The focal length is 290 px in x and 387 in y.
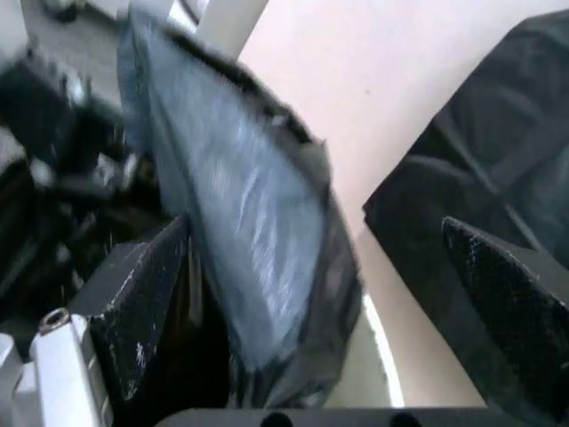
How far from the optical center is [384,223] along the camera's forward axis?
0.37 m

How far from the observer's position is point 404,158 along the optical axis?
36.6cm

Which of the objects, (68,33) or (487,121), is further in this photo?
(68,33)

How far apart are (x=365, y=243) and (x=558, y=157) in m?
0.23

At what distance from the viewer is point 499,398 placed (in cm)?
29.3

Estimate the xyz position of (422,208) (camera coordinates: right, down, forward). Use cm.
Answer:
(16.7, -0.7, 34.0)

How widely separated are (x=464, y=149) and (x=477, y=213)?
0.06 metres

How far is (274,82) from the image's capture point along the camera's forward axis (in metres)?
0.56

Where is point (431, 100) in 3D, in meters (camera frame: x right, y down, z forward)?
(0.203, -0.117, 0.388)

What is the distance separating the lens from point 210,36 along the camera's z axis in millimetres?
1001

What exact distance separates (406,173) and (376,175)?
7.7cm

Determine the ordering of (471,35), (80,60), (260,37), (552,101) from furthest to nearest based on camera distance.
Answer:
(80,60)
(260,37)
(471,35)
(552,101)

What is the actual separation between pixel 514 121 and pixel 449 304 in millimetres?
160

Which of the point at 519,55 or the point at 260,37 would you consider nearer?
the point at 519,55

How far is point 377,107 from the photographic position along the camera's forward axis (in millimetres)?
435

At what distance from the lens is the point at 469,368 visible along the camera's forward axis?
30.8 cm

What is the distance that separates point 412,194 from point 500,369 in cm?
16.3

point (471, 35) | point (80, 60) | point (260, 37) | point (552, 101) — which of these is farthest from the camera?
point (80, 60)

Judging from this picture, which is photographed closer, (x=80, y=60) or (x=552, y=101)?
(x=552, y=101)

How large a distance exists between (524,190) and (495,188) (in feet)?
0.08

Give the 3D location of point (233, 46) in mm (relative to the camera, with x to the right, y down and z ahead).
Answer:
(-163, -426, 963)

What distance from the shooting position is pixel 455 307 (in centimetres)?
31.6

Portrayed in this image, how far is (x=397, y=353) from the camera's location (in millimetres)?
402
